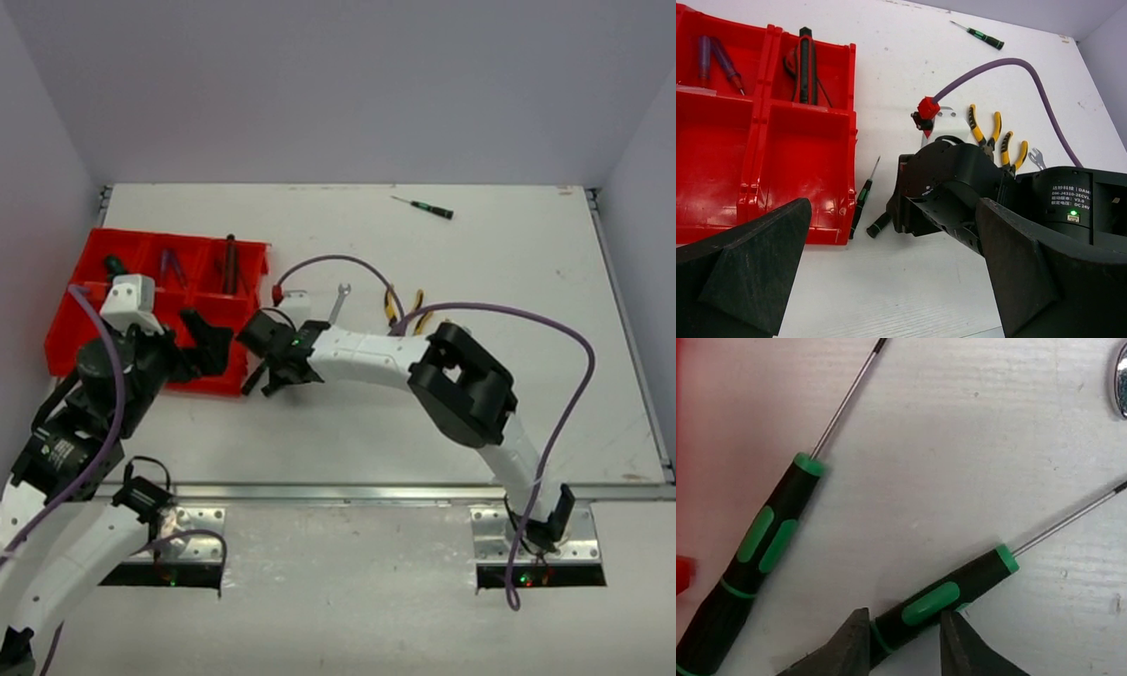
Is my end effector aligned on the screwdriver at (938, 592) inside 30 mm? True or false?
true

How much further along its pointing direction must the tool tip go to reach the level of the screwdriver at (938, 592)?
about 9 mm

